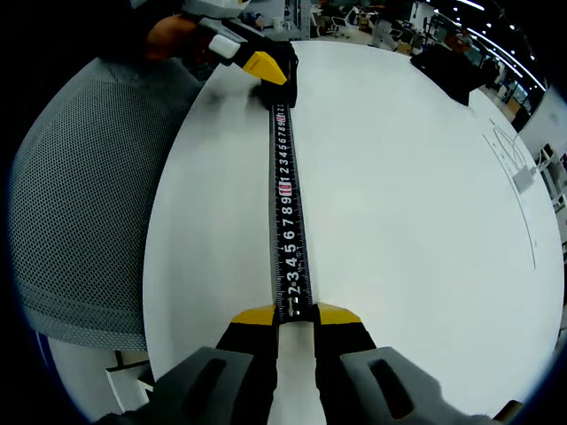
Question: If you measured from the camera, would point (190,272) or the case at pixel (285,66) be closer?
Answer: point (190,272)

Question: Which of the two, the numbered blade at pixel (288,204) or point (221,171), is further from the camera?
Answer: point (221,171)

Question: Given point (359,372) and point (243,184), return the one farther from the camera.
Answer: point (243,184)

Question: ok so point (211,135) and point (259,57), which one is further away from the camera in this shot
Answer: point (211,135)

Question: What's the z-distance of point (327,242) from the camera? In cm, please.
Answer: ~14.3 cm

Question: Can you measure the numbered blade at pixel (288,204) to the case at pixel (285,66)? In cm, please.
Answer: ~16.1 cm

